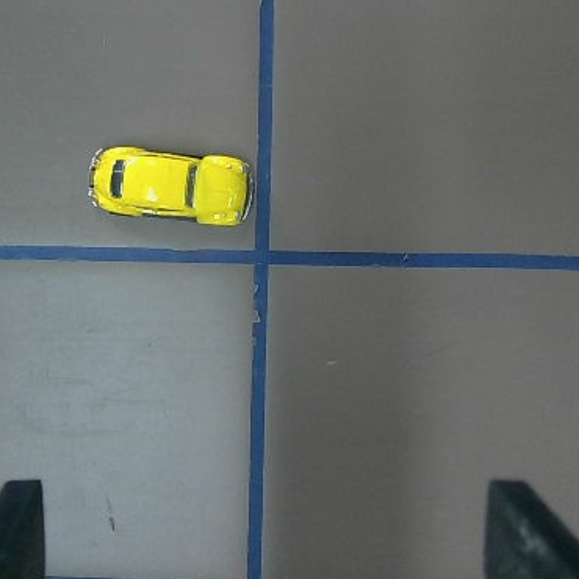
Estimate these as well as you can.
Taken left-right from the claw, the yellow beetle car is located 6.0 centimeters left.
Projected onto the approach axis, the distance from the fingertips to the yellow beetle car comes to 34.2 centimeters.
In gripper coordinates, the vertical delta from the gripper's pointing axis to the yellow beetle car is 6.0 centimeters up.
